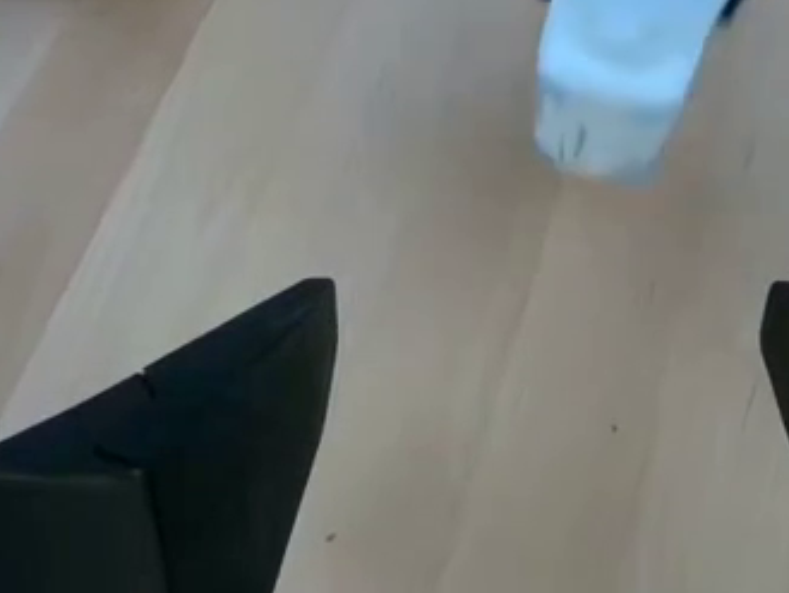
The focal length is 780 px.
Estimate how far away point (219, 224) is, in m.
0.254
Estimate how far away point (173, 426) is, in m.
0.066
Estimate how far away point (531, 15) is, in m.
0.284
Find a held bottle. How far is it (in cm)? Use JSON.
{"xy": [631, 13], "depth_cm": 15.8}
